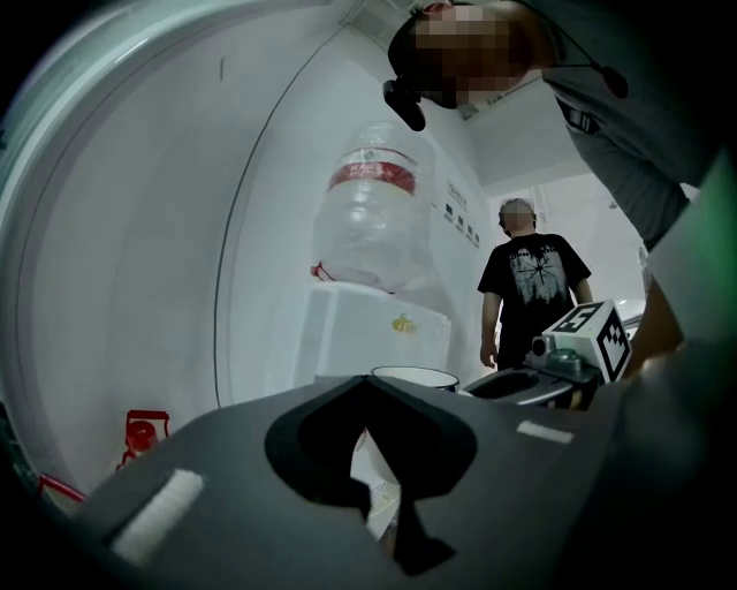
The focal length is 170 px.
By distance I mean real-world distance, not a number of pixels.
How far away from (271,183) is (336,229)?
274mm

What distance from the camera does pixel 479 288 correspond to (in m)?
0.85

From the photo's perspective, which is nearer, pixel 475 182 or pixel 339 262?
pixel 339 262

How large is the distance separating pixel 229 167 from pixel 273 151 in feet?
0.43

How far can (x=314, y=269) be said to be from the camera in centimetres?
36.3

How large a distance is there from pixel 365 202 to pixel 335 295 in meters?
0.20

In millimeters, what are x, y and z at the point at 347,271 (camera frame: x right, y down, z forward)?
(-37, -43, 313)

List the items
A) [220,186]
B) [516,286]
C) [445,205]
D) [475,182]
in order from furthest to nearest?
[475,182] > [445,205] > [516,286] > [220,186]

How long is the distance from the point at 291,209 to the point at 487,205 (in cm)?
177.1

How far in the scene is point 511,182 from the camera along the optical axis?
3.756ft

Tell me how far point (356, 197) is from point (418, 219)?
136mm

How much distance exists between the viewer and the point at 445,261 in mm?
850

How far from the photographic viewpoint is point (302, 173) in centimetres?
42.6

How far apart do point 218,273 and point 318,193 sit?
0.35 m

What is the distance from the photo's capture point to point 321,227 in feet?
1.08

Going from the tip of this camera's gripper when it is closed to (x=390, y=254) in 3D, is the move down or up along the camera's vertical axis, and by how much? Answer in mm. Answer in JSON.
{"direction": "up", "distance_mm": 128}

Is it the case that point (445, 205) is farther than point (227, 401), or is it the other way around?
point (445, 205)

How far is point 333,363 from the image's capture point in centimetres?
18.8

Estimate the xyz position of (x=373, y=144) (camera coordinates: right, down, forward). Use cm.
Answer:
(1.3, -32.2, 30.4)

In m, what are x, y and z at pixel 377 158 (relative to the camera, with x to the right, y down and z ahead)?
(0.019, -0.274, 0.296)

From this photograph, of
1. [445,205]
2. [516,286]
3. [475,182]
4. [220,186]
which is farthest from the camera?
[475,182]

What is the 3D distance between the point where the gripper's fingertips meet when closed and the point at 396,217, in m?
0.28

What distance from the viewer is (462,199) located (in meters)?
1.02

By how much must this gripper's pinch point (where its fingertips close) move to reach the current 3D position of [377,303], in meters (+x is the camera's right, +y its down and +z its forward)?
(0.004, -0.042, 0.114)

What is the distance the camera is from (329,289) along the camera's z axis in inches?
7.68

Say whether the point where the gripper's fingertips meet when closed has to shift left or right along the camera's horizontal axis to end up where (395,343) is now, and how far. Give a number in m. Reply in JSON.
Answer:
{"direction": "right", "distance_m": 0.032}

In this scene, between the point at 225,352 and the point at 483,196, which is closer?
the point at 225,352
